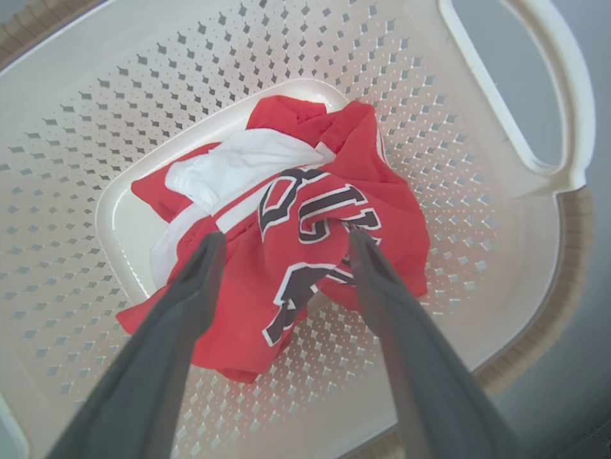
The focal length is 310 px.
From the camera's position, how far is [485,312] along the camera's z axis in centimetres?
17.4

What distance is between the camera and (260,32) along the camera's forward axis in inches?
7.71

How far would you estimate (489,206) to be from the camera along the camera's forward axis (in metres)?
0.193

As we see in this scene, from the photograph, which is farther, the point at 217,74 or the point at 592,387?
the point at 592,387

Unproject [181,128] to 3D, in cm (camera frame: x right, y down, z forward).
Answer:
(-10.5, -8.5, 25.9)

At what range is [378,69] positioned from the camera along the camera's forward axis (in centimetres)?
22.4

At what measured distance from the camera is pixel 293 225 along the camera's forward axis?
0.162 meters

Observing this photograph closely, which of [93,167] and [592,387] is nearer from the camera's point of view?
[93,167]

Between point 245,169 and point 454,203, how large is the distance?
148 millimetres

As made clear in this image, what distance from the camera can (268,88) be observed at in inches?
10.39

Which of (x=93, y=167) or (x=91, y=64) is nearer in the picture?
(x=91, y=64)

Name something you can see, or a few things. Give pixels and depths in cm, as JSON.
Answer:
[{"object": "basket", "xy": [79, 127], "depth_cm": 19.3}, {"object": "clothes", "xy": [363, 150], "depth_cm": 22.5}]

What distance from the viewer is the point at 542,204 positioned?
0.518ft

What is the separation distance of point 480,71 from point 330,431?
0.199 meters

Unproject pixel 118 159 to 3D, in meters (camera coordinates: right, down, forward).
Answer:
(-0.153, -0.057, 0.247)

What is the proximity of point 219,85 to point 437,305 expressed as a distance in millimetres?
220

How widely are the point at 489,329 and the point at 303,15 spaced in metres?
0.212

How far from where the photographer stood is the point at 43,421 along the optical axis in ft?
0.513
